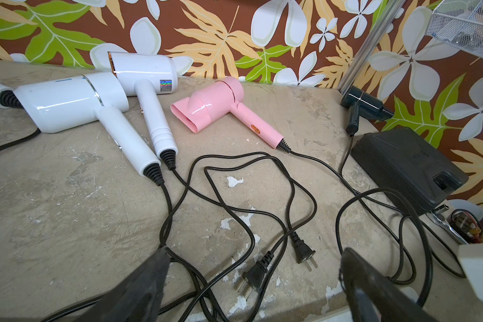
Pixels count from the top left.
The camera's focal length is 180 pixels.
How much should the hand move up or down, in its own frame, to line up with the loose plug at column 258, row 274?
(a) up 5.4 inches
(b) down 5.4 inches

b

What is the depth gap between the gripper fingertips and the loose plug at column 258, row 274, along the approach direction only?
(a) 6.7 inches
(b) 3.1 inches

b

